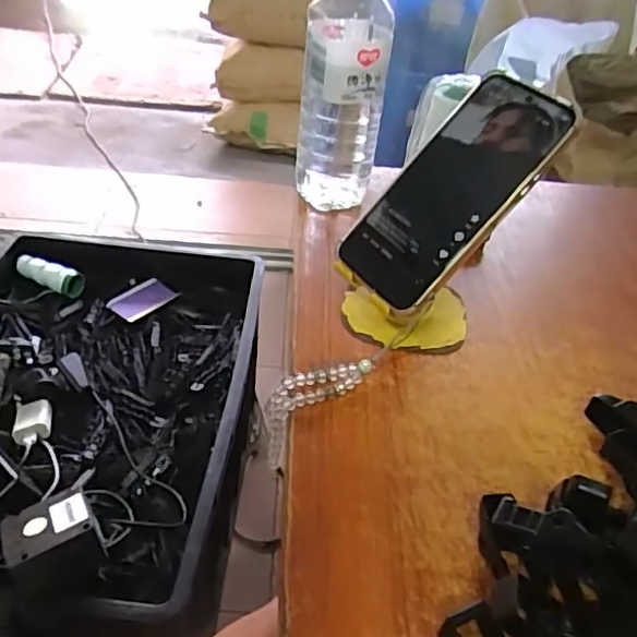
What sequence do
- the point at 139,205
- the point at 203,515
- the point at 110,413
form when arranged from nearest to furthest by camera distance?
the point at 203,515
the point at 110,413
the point at 139,205

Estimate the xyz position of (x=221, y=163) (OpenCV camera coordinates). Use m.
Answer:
(-0.310, -0.499, 2.026)

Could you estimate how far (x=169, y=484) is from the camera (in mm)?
734

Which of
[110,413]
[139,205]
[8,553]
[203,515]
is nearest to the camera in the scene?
[8,553]

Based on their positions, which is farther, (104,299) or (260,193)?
(260,193)

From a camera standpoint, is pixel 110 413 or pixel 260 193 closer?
pixel 110 413

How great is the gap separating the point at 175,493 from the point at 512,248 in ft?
1.51

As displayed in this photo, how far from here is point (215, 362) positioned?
89.8 cm

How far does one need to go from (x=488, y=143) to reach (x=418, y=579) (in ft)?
0.90

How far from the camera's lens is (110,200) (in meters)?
1.74

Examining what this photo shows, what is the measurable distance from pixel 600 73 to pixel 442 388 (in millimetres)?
727

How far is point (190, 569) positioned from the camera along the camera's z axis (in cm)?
61.2

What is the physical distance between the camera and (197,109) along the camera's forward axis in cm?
236.3

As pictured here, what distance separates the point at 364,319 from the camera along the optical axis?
464 mm

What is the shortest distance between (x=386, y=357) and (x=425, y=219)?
97 millimetres

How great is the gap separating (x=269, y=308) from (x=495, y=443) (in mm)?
1239

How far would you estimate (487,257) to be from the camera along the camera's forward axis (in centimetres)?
55.2

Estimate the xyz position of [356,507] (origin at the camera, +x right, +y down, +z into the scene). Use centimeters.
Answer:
(2.0, 10.1, 33.7)

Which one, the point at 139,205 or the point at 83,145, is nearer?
the point at 139,205

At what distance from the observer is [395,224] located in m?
0.43

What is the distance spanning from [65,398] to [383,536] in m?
0.61

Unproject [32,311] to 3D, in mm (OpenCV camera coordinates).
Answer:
(-432, -11, 954)

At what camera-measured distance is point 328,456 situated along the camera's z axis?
1.184 ft
